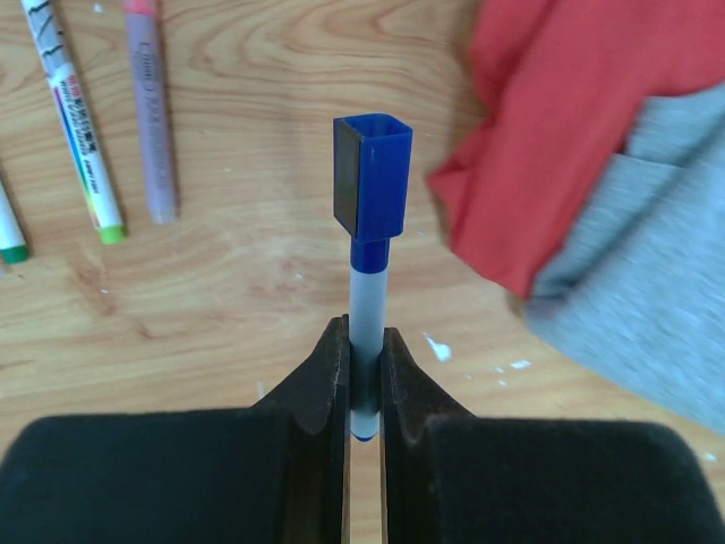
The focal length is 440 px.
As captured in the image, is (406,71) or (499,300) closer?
(406,71)

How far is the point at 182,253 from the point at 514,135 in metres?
0.150

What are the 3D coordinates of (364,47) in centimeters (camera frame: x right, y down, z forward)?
(-0.2, -9.3, 18.0)

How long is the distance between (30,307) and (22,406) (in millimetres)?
56

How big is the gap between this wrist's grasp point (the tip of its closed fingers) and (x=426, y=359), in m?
0.080

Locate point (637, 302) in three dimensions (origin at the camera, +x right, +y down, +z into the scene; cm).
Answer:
(10.7, 1.0, 17.5)

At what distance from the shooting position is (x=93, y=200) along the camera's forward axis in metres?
0.185

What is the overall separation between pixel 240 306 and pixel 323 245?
50 mm

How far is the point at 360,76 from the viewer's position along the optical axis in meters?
0.183

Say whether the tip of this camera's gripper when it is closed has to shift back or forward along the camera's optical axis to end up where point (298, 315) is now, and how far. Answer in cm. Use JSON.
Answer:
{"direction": "forward", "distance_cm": 6.3}

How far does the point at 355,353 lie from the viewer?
0.115 metres

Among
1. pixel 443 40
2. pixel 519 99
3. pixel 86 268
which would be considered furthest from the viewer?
pixel 86 268

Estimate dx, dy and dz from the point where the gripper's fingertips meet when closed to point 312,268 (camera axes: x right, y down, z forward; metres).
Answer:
(-0.026, -0.022, 0.056)

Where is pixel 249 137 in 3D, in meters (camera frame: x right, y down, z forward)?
(-0.051, -0.059, 0.189)

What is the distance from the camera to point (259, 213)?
19.8cm

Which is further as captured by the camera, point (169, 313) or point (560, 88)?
point (169, 313)

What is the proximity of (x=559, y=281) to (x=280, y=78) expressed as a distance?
0.144 m

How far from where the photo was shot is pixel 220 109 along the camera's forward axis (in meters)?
0.185

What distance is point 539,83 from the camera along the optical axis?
154 mm

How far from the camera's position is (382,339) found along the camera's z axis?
12.0 cm

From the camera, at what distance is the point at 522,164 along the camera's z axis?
6.46 inches

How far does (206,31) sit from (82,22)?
49mm

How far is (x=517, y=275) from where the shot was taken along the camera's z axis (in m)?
0.192

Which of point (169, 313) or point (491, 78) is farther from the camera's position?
point (169, 313)

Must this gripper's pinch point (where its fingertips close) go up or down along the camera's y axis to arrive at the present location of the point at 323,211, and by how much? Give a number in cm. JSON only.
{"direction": "up", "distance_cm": 4.7}

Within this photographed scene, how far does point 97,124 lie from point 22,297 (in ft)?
0.301

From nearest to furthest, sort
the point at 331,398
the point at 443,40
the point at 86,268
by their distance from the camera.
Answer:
the point at 331,398 → the point at 443,40 → the point at 86,268
